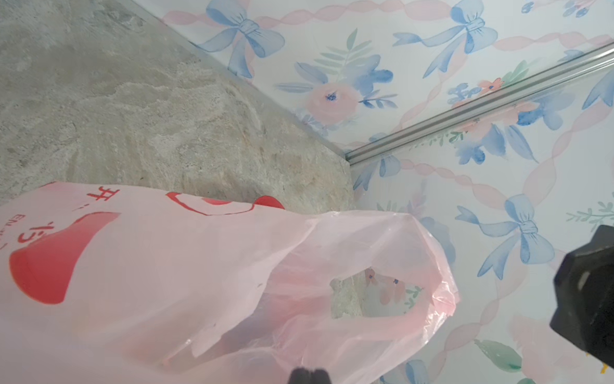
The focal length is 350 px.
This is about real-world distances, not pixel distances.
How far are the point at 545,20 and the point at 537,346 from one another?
58.3cm

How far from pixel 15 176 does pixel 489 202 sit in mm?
832

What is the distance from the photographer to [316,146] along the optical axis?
832 millimetres

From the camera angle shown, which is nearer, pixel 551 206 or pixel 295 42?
pixel 295 42

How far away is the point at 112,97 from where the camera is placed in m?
0.425

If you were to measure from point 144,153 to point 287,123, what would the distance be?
36.1 centimetres

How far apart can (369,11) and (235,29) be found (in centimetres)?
22.5

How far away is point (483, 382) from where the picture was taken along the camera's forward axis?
0.717 meters

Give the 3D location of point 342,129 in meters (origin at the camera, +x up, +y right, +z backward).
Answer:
(0.149, 0.090, -0.887)

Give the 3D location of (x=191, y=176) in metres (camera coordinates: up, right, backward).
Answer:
(0.020, -0.162, -0.492)

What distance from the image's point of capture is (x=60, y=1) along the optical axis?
404 mm

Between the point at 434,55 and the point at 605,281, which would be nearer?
the point at 605,281

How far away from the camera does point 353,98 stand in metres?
0.780

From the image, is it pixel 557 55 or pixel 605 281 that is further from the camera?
pixel 557 55

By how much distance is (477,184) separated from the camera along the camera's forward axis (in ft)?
2.681

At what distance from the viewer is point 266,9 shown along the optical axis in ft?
1.815

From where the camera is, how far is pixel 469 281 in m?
0.779

